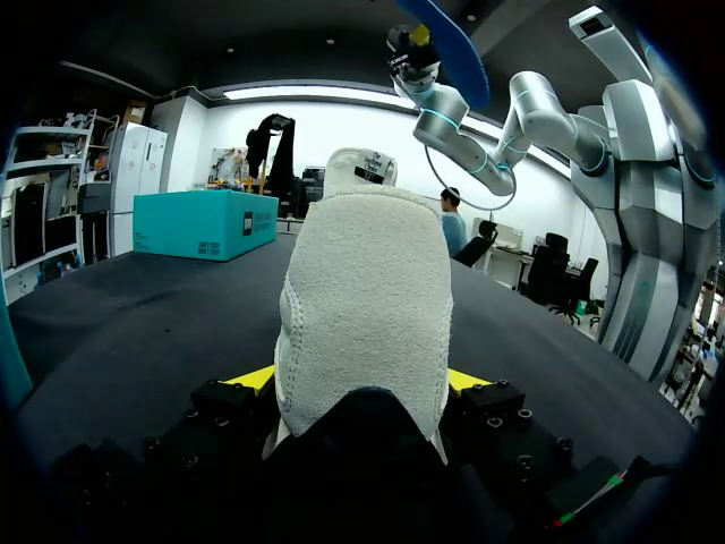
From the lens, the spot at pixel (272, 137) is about 249.6 centimetres away.
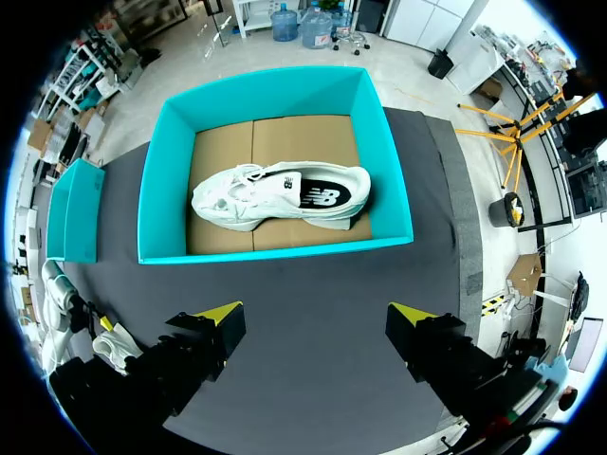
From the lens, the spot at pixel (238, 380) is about 31.1 centimetres away.
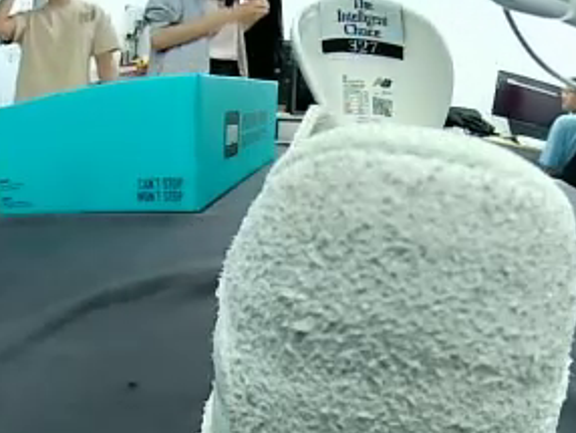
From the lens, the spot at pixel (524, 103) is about 267.3 centimetres away.
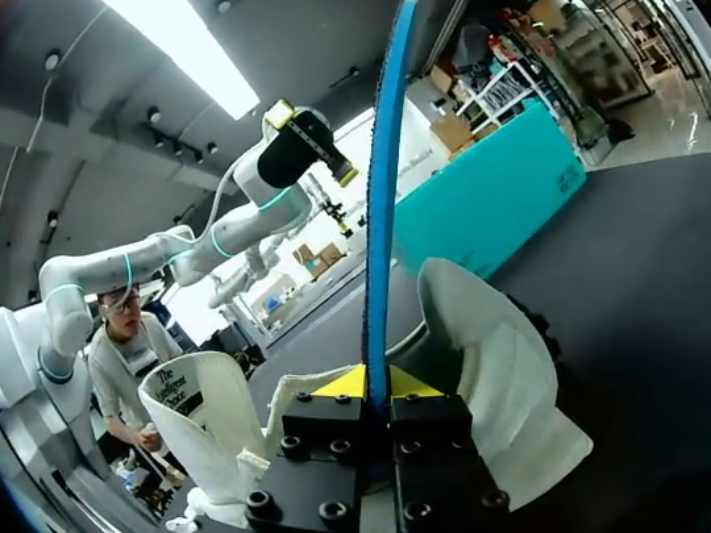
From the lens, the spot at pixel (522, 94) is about 231.1 centimetres away.
